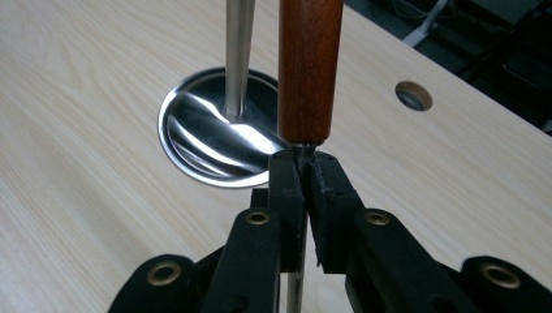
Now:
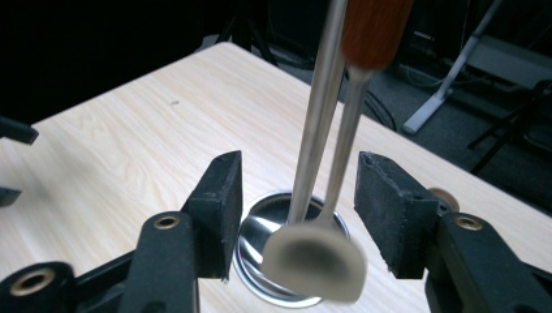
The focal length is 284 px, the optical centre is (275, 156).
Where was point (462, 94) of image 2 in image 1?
[446, 30]
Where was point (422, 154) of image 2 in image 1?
[400, 46]
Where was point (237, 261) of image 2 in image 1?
[164, 136]
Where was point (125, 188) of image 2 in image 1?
[20, 47]
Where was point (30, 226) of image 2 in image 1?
out of view
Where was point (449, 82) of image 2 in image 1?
[435, 16]
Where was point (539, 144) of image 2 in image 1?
[515, 73]
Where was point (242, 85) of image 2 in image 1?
out of view
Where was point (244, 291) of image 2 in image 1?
[169, 168]
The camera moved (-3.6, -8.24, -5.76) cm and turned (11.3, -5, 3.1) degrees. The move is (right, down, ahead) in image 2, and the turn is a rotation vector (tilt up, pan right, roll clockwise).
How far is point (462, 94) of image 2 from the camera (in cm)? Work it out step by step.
Same point in image 1: (446, 30)
Lens distortion: small
With the camera's turn undone = (446, 30) rotated by (-11.3, 5, -3.1) degrees = (463, 78)
Disparity in y = 78 - 94 = -16 px
Pixels from centre = 78 - 156 = -78 px
Depth = (focal length * move down - pixels from centre * move ahead) / disparity = (284 * (-8.24) - (-78) * (-5.76)) / (-16) = (-2340.16 - 449.28) / (-16) = -2789.44 / (-16) = 174.3 cm
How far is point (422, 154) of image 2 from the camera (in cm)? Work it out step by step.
Same point in image 1: (400, 46)
Lens distortion: small
With the camera's turn undone = (400, 46) rotated by (-11.3, 5, -3.1) degrees = (418, 96)
Disparity in y = 96 - 154 = -58 px
Pixels from centre = 96 - 156 = -60 px
Depth = (focal length * move down - pixels from centre * move ahead) / disparity = (284 * (-8.24) - (-60) * (-5.76)) / (-58) = (-2340.16 - 345.6) / (-58) = -2685.76 / (-58) = 46.3 cm
